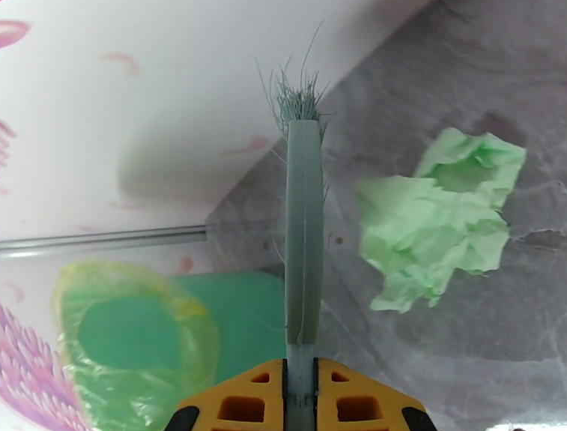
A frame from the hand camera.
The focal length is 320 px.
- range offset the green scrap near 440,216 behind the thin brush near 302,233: 9 centimeters
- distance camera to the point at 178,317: 26 centimeters
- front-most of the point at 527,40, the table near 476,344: the point at 527,40
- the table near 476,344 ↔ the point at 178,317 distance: 24 centimeters
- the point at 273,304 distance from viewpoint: 33 centimeters
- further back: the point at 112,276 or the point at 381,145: the point at 112,276
